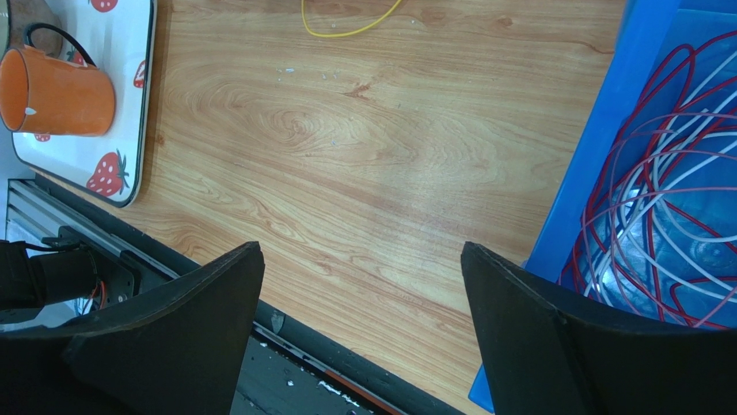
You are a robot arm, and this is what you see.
Sweeping left in the camera image, does the gripper travel away from or toward the orange mug located at [57, 93]?
1. away from 2. toward
2.
From the viewpoint of someone looking back toward the camera, is the blue plastic bin located at [664, 23] on their left or right?
1. left 2. right
1.
